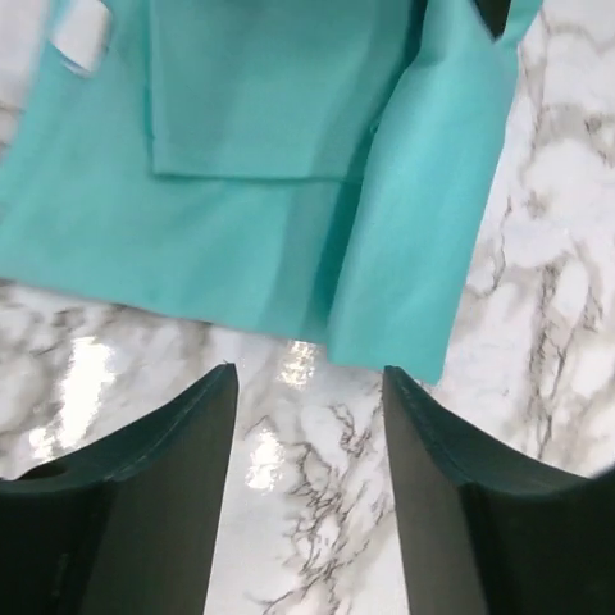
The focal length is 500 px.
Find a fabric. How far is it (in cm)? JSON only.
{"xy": [273, 167], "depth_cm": 23.3}
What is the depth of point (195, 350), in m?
0.244
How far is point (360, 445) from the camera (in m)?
0.281
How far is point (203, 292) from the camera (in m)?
0.236
